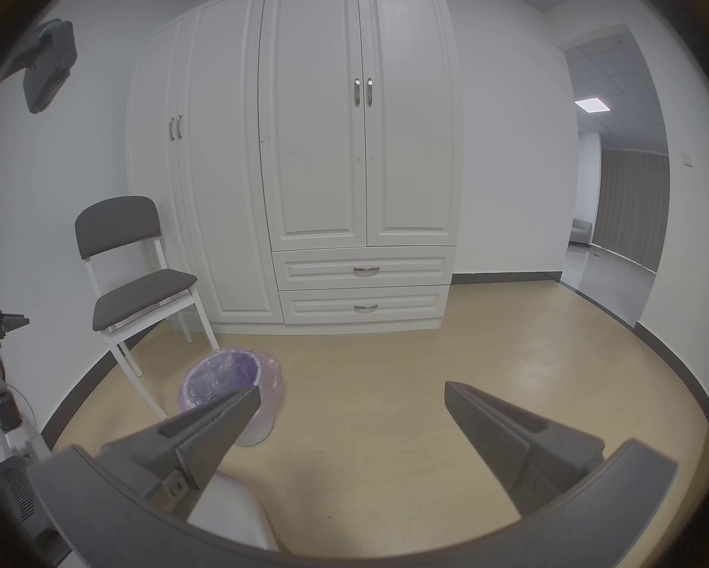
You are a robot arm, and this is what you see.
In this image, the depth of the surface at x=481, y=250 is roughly 1413 millimeters.
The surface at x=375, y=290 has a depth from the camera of 900 millimeters.
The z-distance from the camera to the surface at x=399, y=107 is 598 millimeters.
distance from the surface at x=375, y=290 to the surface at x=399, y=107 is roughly 748 millimeters
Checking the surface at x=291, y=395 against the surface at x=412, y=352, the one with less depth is the surface at x=291, y=395.
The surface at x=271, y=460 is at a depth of 443 millimeters.
